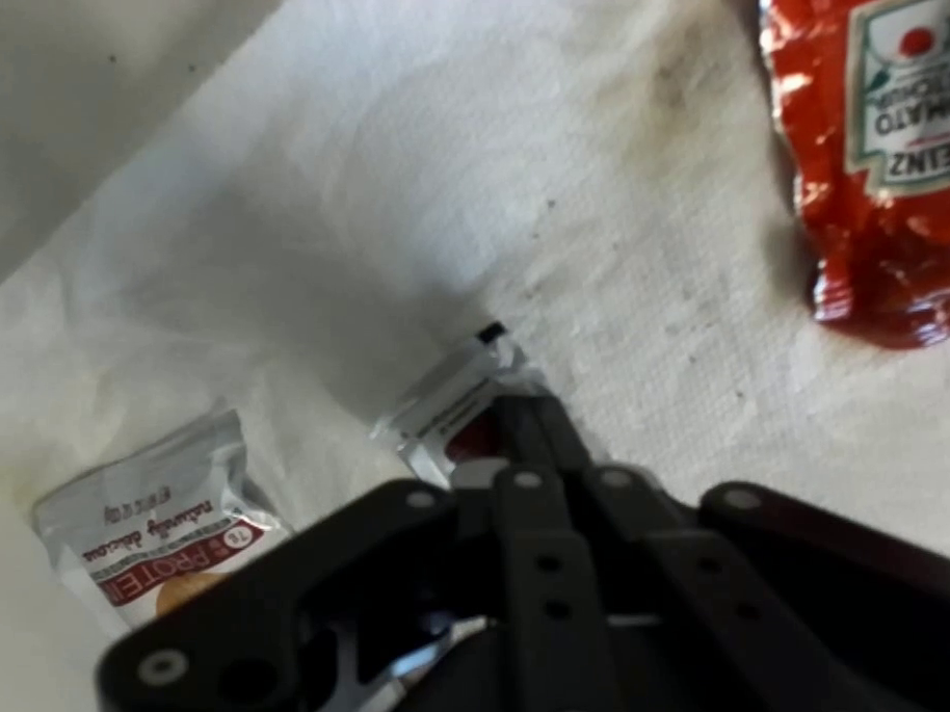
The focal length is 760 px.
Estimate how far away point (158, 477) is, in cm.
18.7
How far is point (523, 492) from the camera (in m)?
0.124
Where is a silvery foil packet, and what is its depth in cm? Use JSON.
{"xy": [158, 519], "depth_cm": 18.6}
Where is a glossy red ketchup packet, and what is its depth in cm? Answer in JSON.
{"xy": [920, 125], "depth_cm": 13.3}
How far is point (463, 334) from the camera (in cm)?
16.4
